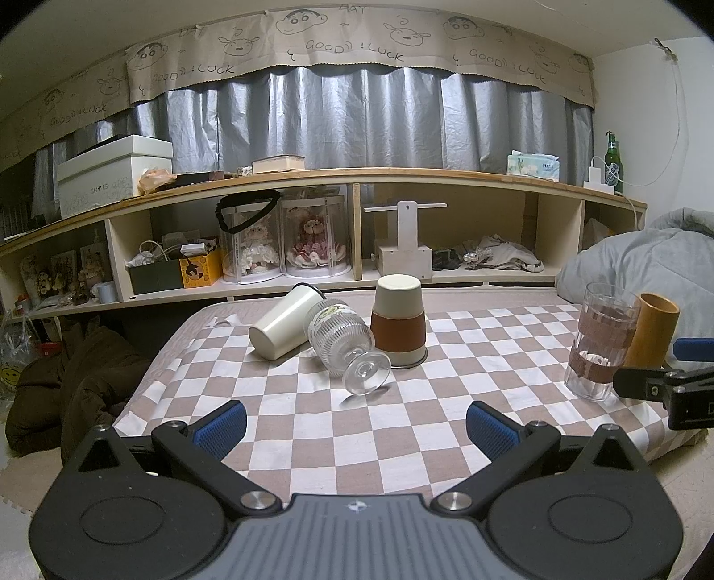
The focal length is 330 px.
**Question:** What's the distance from my viewpoint to pixel (342, 274)? Reply in plain English.
**Answer:** Estimated at 34.7 inches.

**Question:** Is the distance from the camera to pixel (611, 367) smaller than the distance from the camera to pixel (98, 332)?
**Answer:** Yep.

**Question:** What's the distance between pixel (297, 517) and pixel (611, 367)? Reply in plain English.
**Answer:** It's about 15.5 inches.

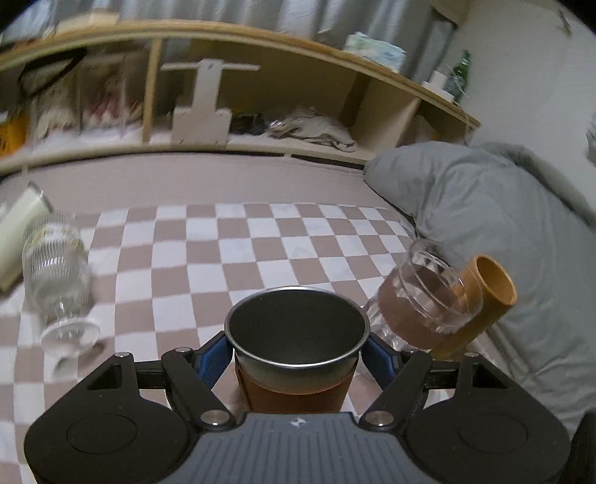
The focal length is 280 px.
**Question:** What's the distance from my viewpoint to pixel (169, 318)? Reply in plain English.
**Answer:** Estimated at 9.5 inches.

**Question:** Is the distance from the camera to pixel (460, 381) smaller than the distance from the camera to pixel (367, 348)?
**Answer:** Yep.

**Question:** What's the distance between pixel (352, 313) and pixel (367, 348)? Reply in plain English.
**Answer:** It's about 0.9 inches.

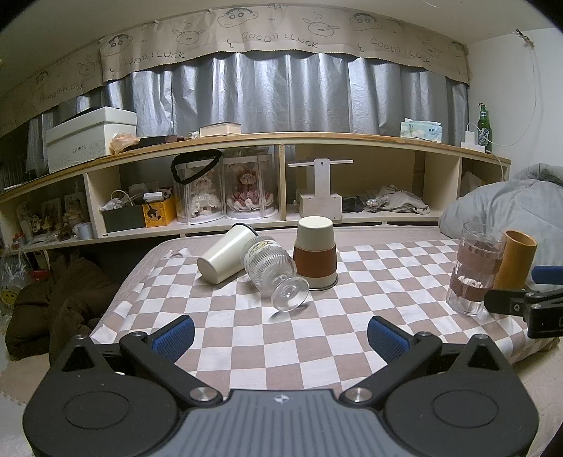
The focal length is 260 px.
**Question:** What's the distance from my viewpoint to pixel (74, 196)? Reply in plain English.
**Answer:** Estimated at 34.7 inches.

**Question:** Is the distance from the camera to pixel (390, 244) smaller than the distance from the camera to pixel (429, 347)?
**Answer:** Nope.

**Question:** What's the distance between pixel (131, 136) and pixel (235, 299)? Reply in plain English.
**Answer:** It's about 27.9 inches.

